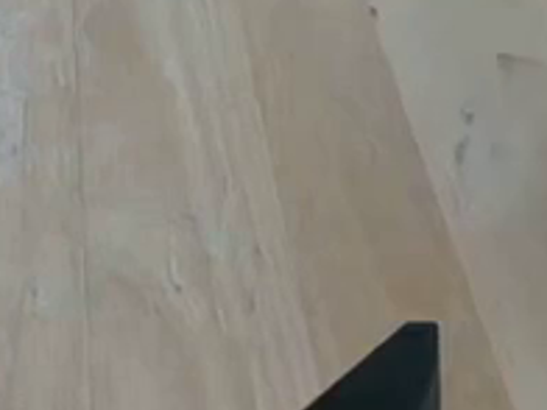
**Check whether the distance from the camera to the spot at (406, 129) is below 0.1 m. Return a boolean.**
false

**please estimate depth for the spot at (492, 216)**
Approximately 0.252 m.

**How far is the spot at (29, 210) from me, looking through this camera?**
The depth is 0.200 m.

